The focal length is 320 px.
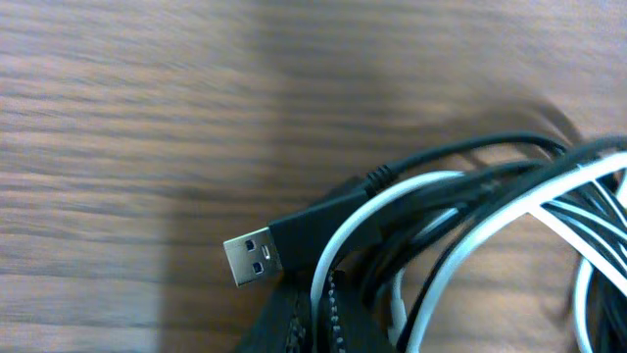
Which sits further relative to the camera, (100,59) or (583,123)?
(583,123)

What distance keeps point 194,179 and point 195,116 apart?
2.1 cm

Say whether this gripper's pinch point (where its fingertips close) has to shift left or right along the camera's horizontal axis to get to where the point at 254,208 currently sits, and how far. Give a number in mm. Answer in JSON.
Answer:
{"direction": "left", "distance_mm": 19}

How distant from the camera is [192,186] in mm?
100

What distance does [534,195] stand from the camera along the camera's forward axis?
0.099 metres

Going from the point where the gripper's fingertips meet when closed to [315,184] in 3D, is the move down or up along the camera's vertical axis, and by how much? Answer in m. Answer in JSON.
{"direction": "up", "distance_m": 0.031}

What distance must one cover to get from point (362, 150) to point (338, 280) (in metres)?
0.045

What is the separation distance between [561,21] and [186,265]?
167mm

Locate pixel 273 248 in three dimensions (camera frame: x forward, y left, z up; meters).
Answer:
(0.094, 0.012, -0.021)

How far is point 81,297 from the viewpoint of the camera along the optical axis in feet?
0.301

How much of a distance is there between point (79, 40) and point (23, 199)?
0.052m

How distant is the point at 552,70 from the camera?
0.123 meters

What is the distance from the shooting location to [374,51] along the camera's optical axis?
0.114 meters

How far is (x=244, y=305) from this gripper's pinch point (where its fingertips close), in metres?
0.022

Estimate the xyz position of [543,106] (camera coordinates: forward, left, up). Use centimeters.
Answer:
(12.0, -8.7, 2.7)

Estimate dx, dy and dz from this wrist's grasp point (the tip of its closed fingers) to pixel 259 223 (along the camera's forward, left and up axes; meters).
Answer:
(0.006, 0.017, 0.019)

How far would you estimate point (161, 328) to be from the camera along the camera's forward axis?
93 mm

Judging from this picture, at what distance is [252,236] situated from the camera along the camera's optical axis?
9.5cm

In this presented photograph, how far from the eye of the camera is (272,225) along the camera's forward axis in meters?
0.091

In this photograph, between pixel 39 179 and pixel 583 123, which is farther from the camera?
pixel 583 123

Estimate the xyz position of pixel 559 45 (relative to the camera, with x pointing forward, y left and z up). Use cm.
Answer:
(12.5, -9.7, 5.2)

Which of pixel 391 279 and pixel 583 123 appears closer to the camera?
pixel 391 279

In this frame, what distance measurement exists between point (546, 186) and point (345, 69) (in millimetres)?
77

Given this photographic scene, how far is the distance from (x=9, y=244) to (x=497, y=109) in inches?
6.46

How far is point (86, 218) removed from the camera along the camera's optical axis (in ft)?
0.310
